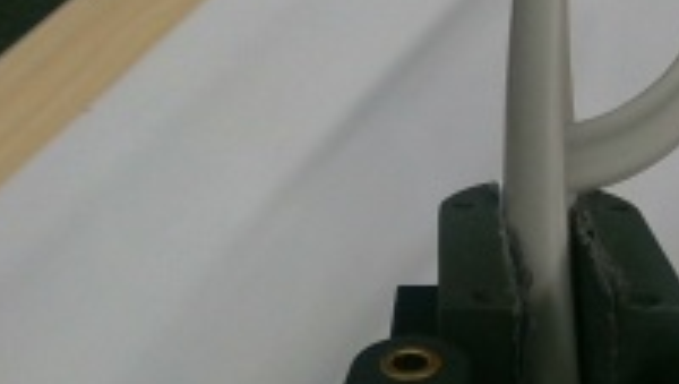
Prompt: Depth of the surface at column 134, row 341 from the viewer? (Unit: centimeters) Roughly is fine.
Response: 33 cm.

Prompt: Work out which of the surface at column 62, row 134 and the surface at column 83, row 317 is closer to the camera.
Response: The surface at column 83, row 317.

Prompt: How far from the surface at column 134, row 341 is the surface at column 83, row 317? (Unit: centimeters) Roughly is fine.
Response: 3 cm.

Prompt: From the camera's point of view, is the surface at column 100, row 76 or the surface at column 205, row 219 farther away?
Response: The surface at column 100, row 76.

